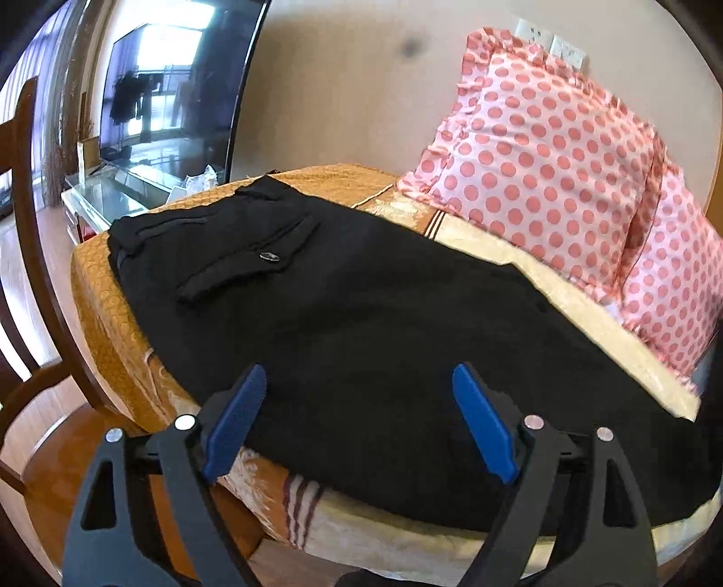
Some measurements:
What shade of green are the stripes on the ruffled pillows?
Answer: The ruffled pillows have pink polka dots, not green stripes.
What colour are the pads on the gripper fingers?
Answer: The pads on the gripper fingers are blue.
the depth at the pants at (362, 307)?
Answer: 6.3 inches
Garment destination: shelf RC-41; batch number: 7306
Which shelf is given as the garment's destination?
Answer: The garment's destination is shelf RC-41.
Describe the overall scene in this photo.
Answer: A black garment is spread out on a bed with a yellow patterned cover, with ruffled polka-dot pillows behind it. A wooden chair stands on the left, and a large flat screen sits on a stand in the background. Gripper fingers with pads reach in from the bottom of the view.
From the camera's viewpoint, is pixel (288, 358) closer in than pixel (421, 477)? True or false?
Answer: False
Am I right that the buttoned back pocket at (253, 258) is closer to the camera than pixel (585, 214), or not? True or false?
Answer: True
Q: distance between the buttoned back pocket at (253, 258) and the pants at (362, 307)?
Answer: 2.8 inches
